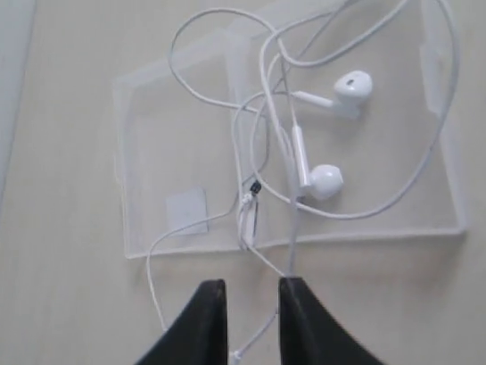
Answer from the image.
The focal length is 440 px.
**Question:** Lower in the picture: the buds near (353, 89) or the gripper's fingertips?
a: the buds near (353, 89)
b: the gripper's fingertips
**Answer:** b

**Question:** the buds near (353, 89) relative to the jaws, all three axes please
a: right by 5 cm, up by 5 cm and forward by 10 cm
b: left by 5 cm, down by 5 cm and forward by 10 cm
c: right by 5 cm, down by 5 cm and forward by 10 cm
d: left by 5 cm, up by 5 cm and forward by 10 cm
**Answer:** a

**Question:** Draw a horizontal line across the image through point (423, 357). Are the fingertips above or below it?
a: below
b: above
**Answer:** b

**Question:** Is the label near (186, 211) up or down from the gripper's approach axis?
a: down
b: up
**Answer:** a

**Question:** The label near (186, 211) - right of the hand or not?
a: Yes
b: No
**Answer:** b

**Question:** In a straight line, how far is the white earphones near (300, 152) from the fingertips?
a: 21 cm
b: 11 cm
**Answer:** b

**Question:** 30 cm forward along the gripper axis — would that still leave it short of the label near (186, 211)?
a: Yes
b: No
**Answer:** b

